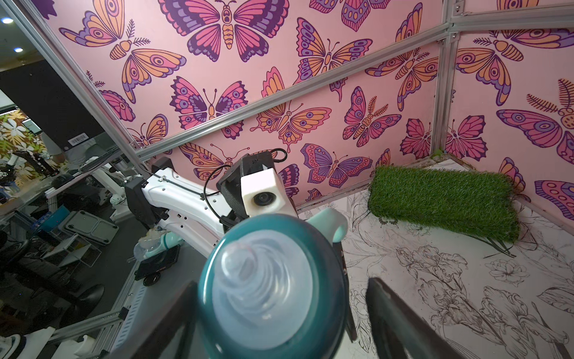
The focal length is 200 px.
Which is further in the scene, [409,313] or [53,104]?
[53,104]

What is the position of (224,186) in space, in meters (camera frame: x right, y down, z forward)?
(-0.076, 0.013, 0.266)

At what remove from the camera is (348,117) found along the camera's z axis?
69.3 cm

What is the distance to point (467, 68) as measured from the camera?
1.928 ft

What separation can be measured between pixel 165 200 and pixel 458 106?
876 mm

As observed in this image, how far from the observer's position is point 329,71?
1.973 ft

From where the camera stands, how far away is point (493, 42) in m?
0.501

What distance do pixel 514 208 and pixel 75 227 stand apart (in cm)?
387.2

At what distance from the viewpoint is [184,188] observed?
359mm

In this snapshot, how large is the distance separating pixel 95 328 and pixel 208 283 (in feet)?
3.095

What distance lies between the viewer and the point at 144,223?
1.508 feet

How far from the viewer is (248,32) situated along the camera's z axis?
21.36 inches

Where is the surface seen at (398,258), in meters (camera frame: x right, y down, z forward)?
(0.308, 0.200, 0.530)

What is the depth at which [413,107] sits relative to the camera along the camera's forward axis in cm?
70.4

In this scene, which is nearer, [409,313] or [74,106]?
[409,313]

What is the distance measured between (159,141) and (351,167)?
0.697 m

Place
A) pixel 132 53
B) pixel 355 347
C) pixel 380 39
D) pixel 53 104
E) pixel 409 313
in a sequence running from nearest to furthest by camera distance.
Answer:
pixel 409 313 < pixel 355 347 < pixel 132 53 < pixel 380 39 < pixel 53 104
